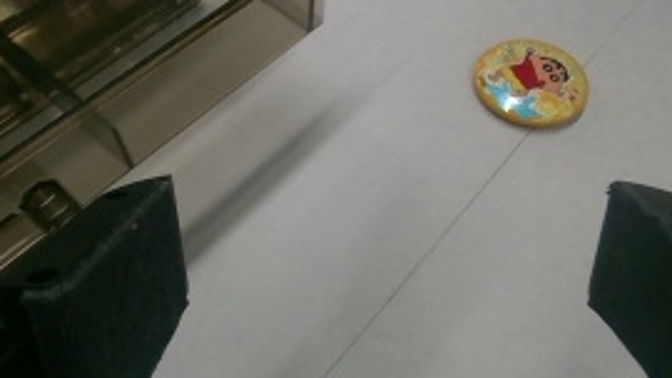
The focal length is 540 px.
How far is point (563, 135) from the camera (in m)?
0.20
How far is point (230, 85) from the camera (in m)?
0.16
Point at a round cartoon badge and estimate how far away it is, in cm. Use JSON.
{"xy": [531, 80], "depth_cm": 20.5}
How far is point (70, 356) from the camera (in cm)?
6.8
